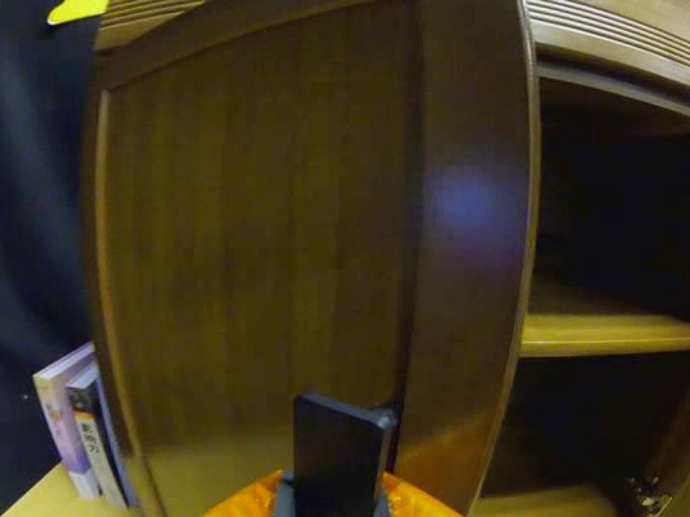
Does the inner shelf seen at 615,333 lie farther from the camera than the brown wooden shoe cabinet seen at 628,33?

yes

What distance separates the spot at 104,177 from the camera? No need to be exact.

25 cm

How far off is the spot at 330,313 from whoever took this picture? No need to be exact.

15 cm

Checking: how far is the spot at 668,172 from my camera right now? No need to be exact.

35 cm

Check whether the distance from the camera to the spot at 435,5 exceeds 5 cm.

yes

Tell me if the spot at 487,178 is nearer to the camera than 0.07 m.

no

